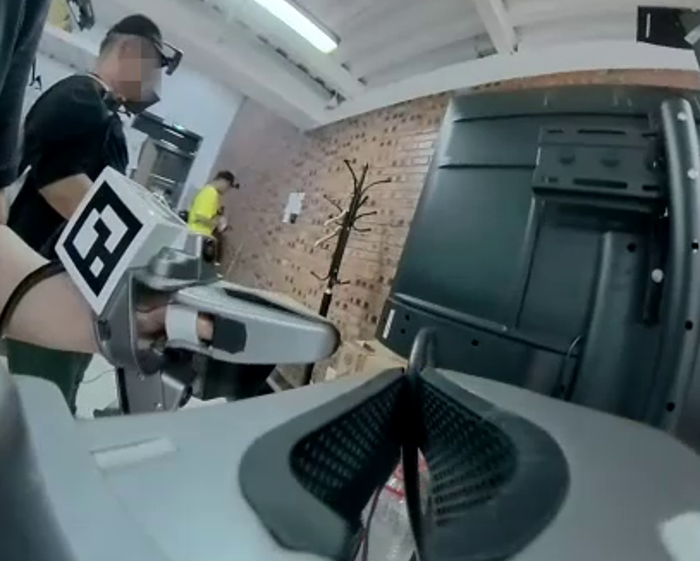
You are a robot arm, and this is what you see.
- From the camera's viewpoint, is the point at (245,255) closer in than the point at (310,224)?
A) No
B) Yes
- A)
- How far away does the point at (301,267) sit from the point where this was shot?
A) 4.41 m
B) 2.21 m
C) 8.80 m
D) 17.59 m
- B)
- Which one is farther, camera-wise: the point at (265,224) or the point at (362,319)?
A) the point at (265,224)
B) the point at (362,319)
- A)
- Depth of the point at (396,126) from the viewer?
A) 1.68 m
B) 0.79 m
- A)
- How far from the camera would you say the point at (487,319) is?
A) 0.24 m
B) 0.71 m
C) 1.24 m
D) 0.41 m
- D)
